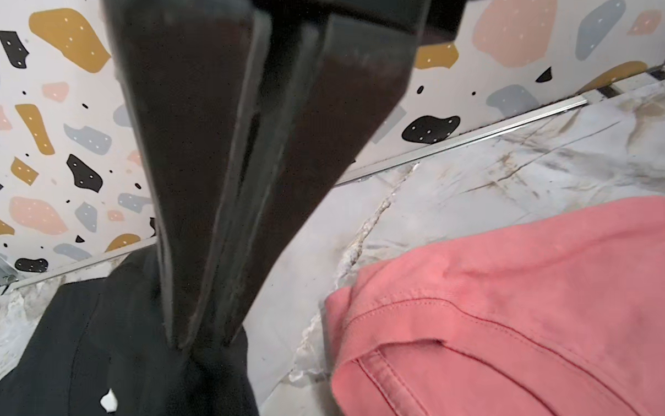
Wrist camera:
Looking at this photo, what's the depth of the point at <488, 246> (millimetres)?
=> 191mm
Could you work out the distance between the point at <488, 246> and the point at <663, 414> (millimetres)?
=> 79mm
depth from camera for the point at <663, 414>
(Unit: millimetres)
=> 133mm
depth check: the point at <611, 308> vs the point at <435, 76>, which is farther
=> the point at <435, 76>
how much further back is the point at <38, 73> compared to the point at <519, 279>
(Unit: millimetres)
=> 111mm
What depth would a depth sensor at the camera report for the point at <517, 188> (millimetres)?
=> 243mm
